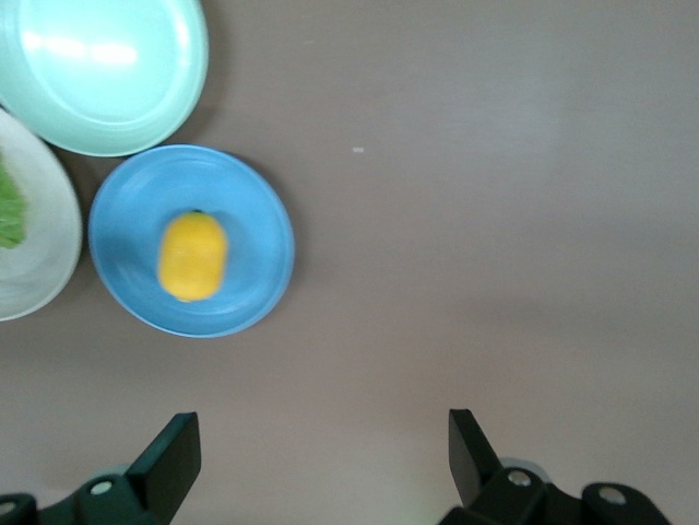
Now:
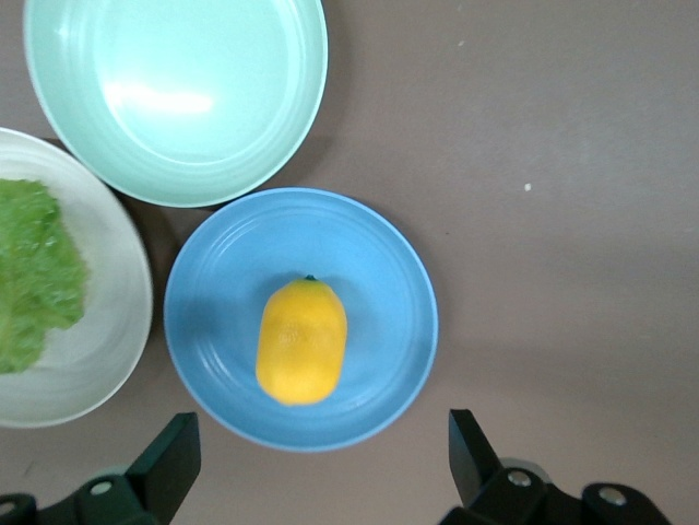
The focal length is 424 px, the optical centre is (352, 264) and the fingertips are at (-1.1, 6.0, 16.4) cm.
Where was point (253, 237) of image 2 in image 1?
[157, 181]
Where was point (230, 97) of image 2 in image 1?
[135, 72]
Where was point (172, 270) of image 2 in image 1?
[95, 205]
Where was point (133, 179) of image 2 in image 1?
[60, 134]
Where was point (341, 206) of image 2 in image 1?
[219, 159]
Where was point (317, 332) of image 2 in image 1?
[201, 248]
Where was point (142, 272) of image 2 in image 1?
[71, 206]
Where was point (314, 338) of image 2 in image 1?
[199, 252]
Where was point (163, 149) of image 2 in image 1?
[83, 110]
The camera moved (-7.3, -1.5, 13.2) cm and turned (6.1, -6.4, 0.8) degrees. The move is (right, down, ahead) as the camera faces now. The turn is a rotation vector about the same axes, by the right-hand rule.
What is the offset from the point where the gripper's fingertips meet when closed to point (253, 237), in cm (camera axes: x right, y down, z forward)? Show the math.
Same point in image 1: (157, 181)
Lens distortion: small
With the camera's turn undone = (157, 181) rotated by (-6.1, 6.4, -0.8) degrees = (213, 232)
Disparity in x = 213 − 253 = -40 px
Pixels from centre = 213 − 352 = -139 px
Depth = (focal length × move right − pixels from centre × move ahead) / disparity = (424 × (-7.3) − (-139) × 13.2) / (-40) = (-3095.2 − (-1834.8)) / (-40) = -1260.4 / (-40) = 31.5 cm
Right of the camera = (x − centre x) × depth / focal length = (253 − 352) × 31.5 / 424 = -7.4 cm
Down from the camera = (y − centre y) × depth / focal length = (237 − 264) × 31.5 / 424 = -2.0 cm
From the fingertips = (right, down, depth) − fingertips = (-7.4, -2.0, 31.5) − (-1.1, 6.0, 16.4) = (-6.3, -8.0, 15.1) cm
Between the fingers? no
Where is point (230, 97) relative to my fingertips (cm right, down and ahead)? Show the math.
Same point in image 1: (135, 72)
Lens distortion: small
With the camera's turn undone = (135, 72) rotated by (-6.1, 6.4, -0.8) degrees = (197, 134)
Disparity in y = 134 − 97 = 37 px
Pixels from centre = 134 − 264 = -130 px
Depth = (focal length × move down − pixels from centre × move ahead) / disparity = (424 × (-1.5) − (-130) × 13.2) / 37 = (-636 − (-1716)) / 37 = 1080 / 37 = 29.2 cm
Right of the camera = (x − centre x) × depth / focal length = (230 − 352) × 29.2 / 424 = -8.4 cm
Down from the camera = (y − centre y) × depth / focal length = (97 − 264) × 29.2 / 424 = -11.5 cm
From the fingertips = (right, down, depth) − fingertips = (-8.4, -11.5, 29.2) − (-1.1, 6.0, 16.4) = (-7.3, -17.5, 12.8) cm
Between the fingers? no
